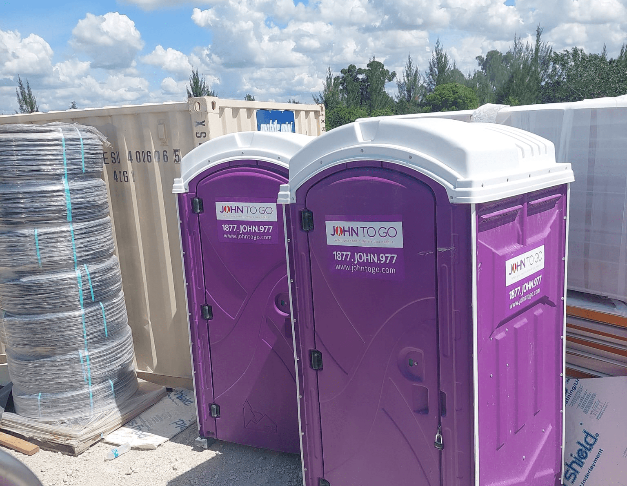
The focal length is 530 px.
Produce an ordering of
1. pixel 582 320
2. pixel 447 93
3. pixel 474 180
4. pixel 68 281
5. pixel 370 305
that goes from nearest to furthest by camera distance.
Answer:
pixel 474 180 < pixel 370 305 < pixel 582 320 < pixel 68 281 < pixel 447 93

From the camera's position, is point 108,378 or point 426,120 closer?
point 426,120

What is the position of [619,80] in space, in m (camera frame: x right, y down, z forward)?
(18.25, -9.69, 31.78)

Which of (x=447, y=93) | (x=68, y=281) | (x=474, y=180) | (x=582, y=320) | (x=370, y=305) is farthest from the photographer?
(x=447, y=93)

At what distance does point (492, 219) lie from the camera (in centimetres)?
214

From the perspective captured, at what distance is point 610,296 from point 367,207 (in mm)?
1730

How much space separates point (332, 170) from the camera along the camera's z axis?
237 cm

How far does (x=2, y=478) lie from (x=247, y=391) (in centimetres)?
221

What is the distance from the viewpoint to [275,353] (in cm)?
341

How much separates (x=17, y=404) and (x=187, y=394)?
1299mm

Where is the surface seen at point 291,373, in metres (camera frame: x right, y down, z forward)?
(-0.14, 0.83, 3.39)

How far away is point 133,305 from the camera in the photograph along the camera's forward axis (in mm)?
4766

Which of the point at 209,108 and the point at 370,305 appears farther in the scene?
the point at 209,108

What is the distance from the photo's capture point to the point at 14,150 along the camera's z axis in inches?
149

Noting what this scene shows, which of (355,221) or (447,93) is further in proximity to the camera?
(447,93)

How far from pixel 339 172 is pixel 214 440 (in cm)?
243

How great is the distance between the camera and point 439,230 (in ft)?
6.88

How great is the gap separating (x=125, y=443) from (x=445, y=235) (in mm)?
3057

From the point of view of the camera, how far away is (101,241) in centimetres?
417

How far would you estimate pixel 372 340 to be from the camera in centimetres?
242

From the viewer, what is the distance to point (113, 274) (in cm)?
427

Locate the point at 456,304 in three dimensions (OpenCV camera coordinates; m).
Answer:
(0.57, 0.24, 2.12)

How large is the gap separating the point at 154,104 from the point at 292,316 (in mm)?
2423
